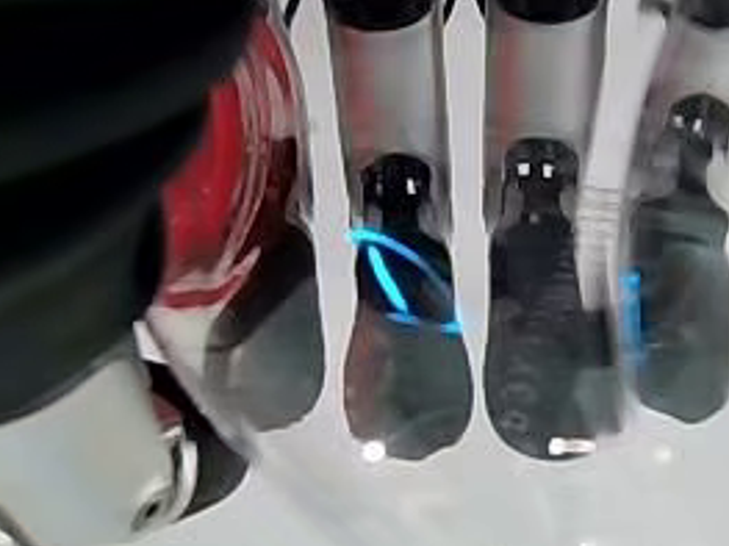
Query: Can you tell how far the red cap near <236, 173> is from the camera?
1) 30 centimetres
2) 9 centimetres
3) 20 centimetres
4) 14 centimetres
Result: 2
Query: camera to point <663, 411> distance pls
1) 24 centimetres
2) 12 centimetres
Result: 2
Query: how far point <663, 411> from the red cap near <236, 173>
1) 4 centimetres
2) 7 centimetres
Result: 2
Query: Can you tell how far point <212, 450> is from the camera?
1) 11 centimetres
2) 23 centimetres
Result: 1
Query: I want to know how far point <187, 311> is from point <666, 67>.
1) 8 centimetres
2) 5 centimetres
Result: 1
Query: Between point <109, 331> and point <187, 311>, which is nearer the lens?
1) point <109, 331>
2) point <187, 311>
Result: 1
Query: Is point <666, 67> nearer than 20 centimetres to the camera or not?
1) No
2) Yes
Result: 2
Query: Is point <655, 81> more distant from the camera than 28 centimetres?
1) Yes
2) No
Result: 2
